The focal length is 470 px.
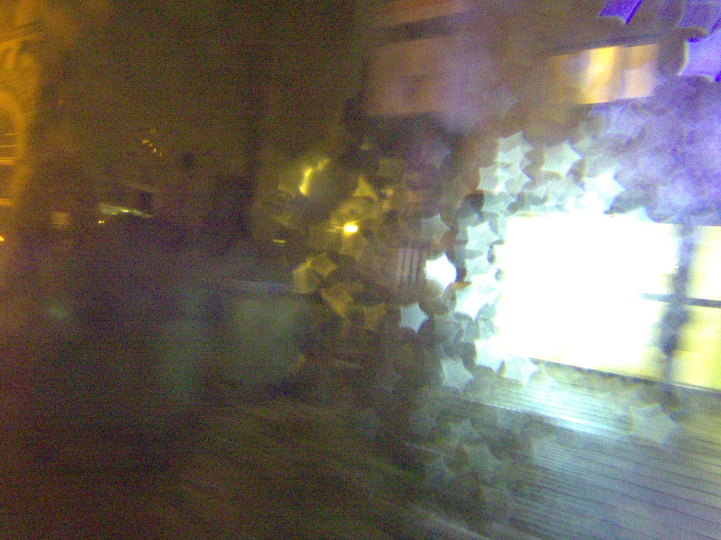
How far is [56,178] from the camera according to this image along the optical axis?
971 cm

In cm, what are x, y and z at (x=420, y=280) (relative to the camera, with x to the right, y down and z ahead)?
(48, 8, 386)

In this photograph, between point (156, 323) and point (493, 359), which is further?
point (493, 359)

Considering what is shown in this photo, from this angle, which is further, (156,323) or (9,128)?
(9,128)

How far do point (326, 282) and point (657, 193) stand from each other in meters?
8.63

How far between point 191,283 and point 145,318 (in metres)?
0.48

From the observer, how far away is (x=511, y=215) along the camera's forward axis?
32.5 ft

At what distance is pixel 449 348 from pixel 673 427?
14.7ft

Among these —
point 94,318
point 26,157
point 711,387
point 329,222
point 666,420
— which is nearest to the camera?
point 94,318

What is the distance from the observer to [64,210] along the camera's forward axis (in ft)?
31.8

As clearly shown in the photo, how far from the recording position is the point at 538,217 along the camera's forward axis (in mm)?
10051

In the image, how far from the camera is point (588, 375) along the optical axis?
8888 mm

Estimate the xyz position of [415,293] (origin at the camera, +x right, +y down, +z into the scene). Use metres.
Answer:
(0.44, 0.18, 3.87)

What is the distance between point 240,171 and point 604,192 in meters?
10.2

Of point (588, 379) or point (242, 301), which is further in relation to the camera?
point (588, 379)

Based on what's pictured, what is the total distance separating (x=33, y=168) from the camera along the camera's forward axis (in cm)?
936

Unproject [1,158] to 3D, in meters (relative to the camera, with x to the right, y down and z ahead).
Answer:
(-8.50, -2.55, 10.64)

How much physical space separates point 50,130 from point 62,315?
28.5 ft

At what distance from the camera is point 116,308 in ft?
9.75

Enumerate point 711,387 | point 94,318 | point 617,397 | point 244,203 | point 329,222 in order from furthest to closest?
point 329,222, point 244,203, point 711,387, point 617,397, point 94,318

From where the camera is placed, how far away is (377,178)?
7614 mm

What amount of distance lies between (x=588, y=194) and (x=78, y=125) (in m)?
10.8

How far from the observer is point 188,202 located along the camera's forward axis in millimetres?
13272
